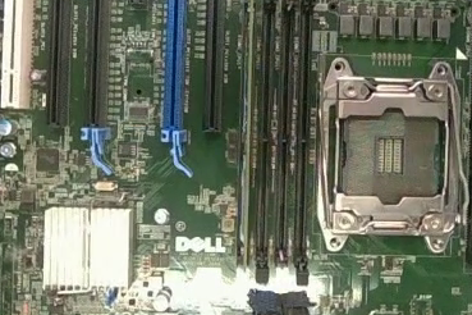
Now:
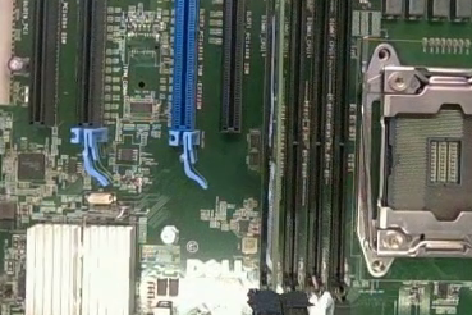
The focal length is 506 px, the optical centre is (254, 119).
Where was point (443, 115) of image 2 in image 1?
[388, 117]
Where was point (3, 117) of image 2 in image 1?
[24, 119]
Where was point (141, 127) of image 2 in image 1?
[138, 127]
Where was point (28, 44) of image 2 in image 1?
[45, 58]
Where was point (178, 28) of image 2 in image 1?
[168, 45]
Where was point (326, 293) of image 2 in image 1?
[291, 265]
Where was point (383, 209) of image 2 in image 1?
[338, 195]
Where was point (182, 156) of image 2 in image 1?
[171, 151]
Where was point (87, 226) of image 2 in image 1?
[94, 208]
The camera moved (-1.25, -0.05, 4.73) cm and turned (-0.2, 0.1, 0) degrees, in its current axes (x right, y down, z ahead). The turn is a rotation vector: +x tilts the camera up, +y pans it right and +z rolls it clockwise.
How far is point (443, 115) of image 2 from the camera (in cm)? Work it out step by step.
Match in image 1: (388, 117)
Lens distortion: small
Without the rotation = (388, 117) rotated by (0.2, -0.1, 0) degrees = (387, 115)
Parallax in x = 387 − 443 = -56 px
Pixels from centre = 387 − 254 = 133 px
Depth = (focal length × move right − pixels from centre × move ahead) ÷ parallax = (506 × (-1.25) − 133 × 4.73) ÷ (-56) = (-632.5 − 629.09) ÷ (-56) = -1261.59 ÷ (-56) = 22.5 cm
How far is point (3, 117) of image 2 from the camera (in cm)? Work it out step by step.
Match in image 1: (24, 119)
Lens distortion: small
Without the rotation = (24, 119) rotated by (0.2, -0.1, 0) degrees = (23, 117)
Parallax in x = 23 − 3 = 20 px
Pixels from centre = 23 − 254 = -231 px
Depth = (focal length × move right − pixels from centre × move ahead) ÷ parallax = (506 × (-1.25) − (-231) × 4.73) ÷ 20 = (-632.5 − (-1092.63)) ÷ 20 = 460.13 ÷ 20 = 23.0 cm
